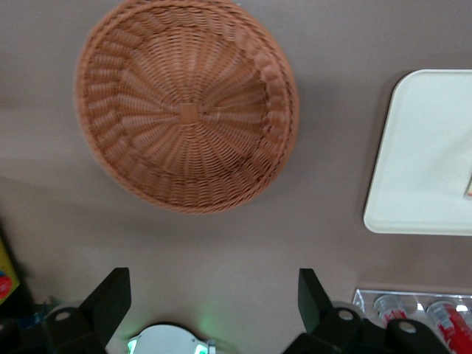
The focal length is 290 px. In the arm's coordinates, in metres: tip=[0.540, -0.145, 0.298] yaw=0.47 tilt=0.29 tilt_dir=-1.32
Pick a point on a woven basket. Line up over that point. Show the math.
Woven basket: at (188, 110)
Going straight down, the gripper lands at: (240, 132)
Error right in the image ≈ -0.076 m
Error up in the image ≈ 0.032 m
Image right, in the arm's axes = (cos(yaw), sin(yaw)) = (cos(0.47), sin(0.47)) = (0.892, 0.453)
Image up, in the arm's axes = (-sin(yaw), cos(yaw)) = (-0.453, 0.892)
Move = error right * image right + error up * image up = -0.076 * (0.892, 0.453) + 0.032 * (-0.453, 0.892) = (-0.082, -0.006) m
Target = tip + move = (0.540, -0.145) + (-0.082, -0.006) = (0.458, -0.151) m
Distance to move = sqrt((-0.082)^2 + (-0.006)^2) = 0.082 m
Already lined up (within 0.02 m)? 0.082 >= 0.02, so no
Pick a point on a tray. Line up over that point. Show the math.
Tray: at (420, 169)
Going straight down, the gripper lands at: (240, 132)
Error right in the image ≈ 0.280 m
Error up in the image ≈ -0.060 m
Image right, in the arm's axes = (cos(yaw), sin(yaw)) = (cos(0.47), sin(0.47)) = (0.892, 0.453)
Image up, in the arm's axes = (-sin(yaw), cos(yaw)) = (-0.453, 0.892)
Move = error right * image right + error up * image up = 0.280 * (0.892, 0.453) + (-0.060) * (-0.453, 0.892) = (0.277, 0.073) m
Target = tip + move = (0.540, -0.145) + (0.277, 0.073) = (0.817, -0.072) m
Distance to move = sqrt(0.277^2 + 0.073^2) = 0.286 m
Already lined up (within 0.02 m)? 0.286 >= 0.02, so no
